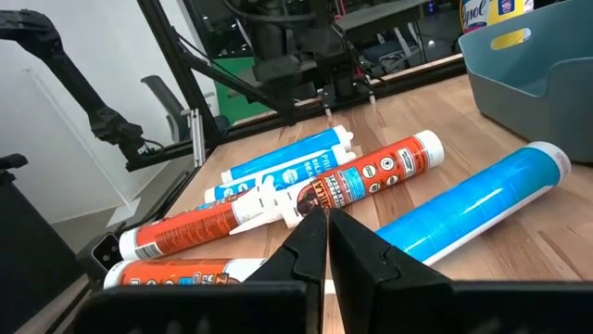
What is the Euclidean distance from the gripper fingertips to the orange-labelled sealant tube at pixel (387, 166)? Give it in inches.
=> about 10.8 in
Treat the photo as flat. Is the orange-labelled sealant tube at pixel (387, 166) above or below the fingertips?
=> above
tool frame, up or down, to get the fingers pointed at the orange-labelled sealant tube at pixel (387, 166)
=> down
